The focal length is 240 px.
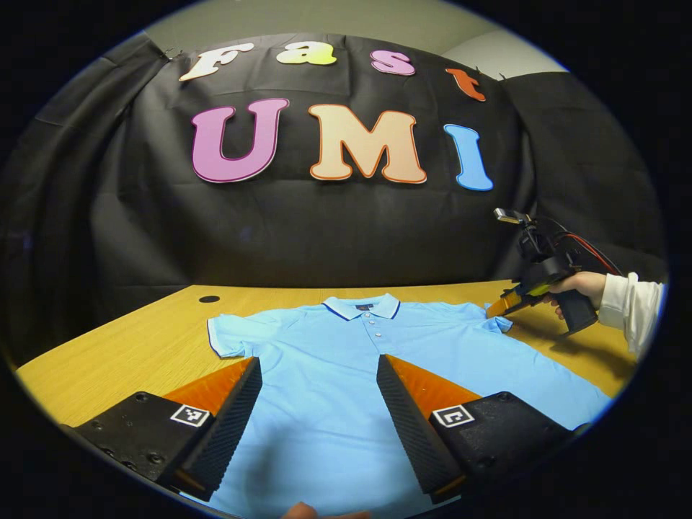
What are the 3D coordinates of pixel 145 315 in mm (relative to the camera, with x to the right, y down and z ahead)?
(-408, 129, 325)

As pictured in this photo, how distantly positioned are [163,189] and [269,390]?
0.696 m

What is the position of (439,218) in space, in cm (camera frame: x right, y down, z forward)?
(27.9, -14.0, 63.7)

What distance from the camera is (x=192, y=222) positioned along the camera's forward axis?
1.774 feet

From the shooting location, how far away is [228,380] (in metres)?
0.095

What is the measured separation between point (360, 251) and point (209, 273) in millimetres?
442

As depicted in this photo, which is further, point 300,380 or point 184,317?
point 184,317

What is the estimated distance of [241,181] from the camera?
55.0 centimetres

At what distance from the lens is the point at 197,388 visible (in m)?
0.079

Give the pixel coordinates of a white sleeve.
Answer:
(630,307)

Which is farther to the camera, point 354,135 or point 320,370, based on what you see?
point 354,135

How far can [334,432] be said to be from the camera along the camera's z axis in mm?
135

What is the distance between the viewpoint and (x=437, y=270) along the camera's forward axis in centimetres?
66.5

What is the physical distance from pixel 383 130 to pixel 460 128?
31.7 cm

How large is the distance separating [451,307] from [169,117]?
1.081m

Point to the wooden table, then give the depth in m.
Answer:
(135, 347), 0.207 m

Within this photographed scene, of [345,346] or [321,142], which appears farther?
[321,142]

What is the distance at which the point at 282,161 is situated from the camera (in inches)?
22.11

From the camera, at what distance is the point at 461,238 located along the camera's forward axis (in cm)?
65.8
